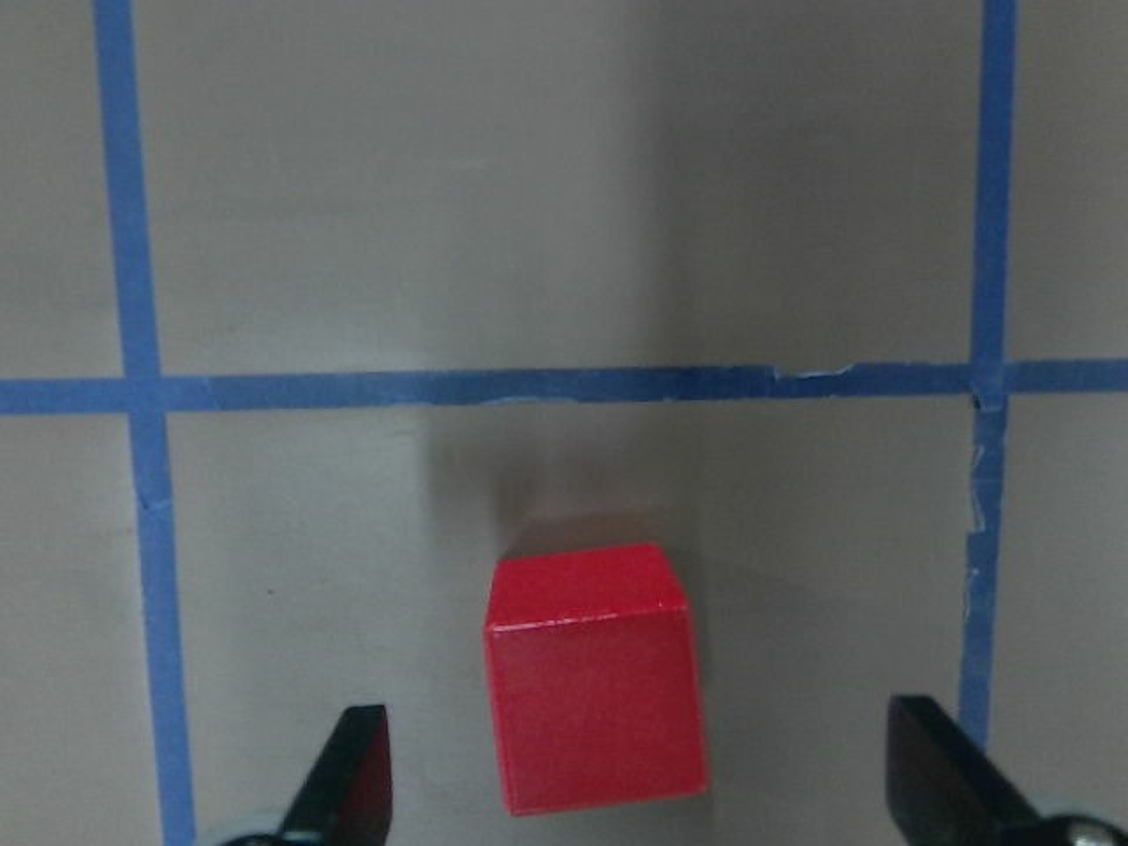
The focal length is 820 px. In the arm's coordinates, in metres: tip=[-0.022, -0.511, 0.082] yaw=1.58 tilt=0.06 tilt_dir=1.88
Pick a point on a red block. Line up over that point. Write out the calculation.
Red block: pixel (589, 635)
Where the gripper would land: (616, 662)
Gap right in the image ≈ -0.006 m
Gap up in the image ≈ 0.006 m
Image right, in the arm's axes = (cos(yaw), sin(yaw)) = (cos(1.58), sin(1.58)) = (-0.009, 1.000)
Image up, in the arm's axes = (-sin(yaw), cos(yaw)) = (-1.000, -0.009)
Move = gap right · image right + gap up · image up = -0.006 · (-0.009, 1.000) + 0.006 · (-1.000, -0.009) = (-0.006, -0.006) m
New position = tip + move = (-0.022, -0.511) + (-0.006, -0.006) = (-0.028, -0.517) m
Distance to move = √((-0.006)² + (-0.006)²) = 0.008 m
Already lined up (within 0.02 m)? 0.008 < 0.02, so yes
